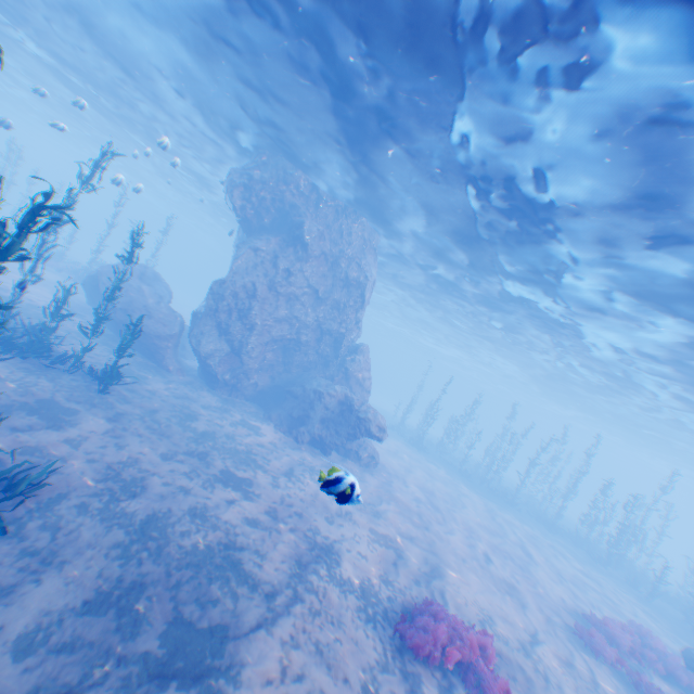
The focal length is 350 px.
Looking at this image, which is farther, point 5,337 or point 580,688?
point 5,337

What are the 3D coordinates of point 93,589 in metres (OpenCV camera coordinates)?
(-4.25, 4.07, 5.82)

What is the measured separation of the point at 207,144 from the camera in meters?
22.9

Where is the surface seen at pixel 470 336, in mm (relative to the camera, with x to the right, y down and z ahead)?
(13545, -1134, 38188)

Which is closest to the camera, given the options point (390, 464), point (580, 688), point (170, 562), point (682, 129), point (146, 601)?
point (146, 601)

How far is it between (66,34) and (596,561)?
45.0m

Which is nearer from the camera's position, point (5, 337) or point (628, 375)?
point (5, 337)

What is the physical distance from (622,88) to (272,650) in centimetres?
1291

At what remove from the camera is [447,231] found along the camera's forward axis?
17.5m

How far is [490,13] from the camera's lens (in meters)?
7.28

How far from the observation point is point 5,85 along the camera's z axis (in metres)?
35.7

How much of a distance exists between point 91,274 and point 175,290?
47298 millimetres

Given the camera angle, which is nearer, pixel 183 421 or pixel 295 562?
pixel 295 562

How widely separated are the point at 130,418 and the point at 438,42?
13.5 m

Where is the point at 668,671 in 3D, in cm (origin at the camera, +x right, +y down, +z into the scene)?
(1172, 1184, 1265)

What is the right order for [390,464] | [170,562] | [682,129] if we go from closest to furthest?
1. [170,562]
2. [682,129]
3. [390,464]

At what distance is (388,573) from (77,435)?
9224 mm

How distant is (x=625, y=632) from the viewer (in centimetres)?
1280

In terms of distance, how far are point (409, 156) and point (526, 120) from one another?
4829 millimetres

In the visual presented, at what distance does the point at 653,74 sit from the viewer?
6.85 m

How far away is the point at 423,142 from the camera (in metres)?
12.1

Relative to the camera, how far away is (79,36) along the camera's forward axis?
17.5 meters

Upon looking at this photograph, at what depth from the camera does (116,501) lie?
768cm
